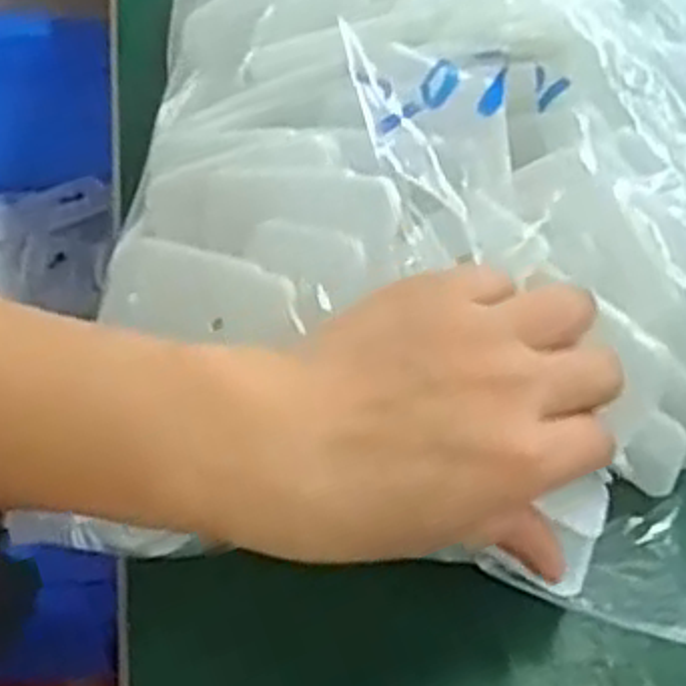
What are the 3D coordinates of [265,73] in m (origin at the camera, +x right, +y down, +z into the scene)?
(-0.027, -0.095, 0.409)

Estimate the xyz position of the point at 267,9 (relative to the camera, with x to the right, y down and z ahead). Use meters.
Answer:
(-0.026, -0.118, 0.414)

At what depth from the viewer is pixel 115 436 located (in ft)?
1.010

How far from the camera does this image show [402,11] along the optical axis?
40.2 centimetres

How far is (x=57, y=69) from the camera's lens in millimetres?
750

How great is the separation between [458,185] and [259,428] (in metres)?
0.118

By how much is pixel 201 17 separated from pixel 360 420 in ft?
0.655

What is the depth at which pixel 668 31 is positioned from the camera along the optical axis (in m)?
0.422

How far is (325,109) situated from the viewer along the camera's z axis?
40.4cm

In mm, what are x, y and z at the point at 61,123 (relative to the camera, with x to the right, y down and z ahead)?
(-186, -145, 776)

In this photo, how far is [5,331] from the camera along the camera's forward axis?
1.023 feet

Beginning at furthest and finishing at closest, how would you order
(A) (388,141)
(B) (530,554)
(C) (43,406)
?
1. (A) (388,141)
2. (B) (530,554)
3. (C) (43,406)

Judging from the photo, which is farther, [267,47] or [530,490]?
[267,47]

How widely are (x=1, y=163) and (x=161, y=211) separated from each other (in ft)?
1.445

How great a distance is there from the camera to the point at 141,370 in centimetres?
30.8

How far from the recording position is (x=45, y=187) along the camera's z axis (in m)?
0.809

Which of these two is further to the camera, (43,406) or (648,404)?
(648,404)

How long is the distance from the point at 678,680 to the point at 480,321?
15.4cm

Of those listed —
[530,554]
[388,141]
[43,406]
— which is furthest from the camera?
[388,141]

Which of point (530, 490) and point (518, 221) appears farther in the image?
point (518, 221)

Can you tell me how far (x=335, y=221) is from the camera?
37.7 cm

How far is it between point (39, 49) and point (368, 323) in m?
0.499

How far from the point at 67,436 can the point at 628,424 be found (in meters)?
0.189
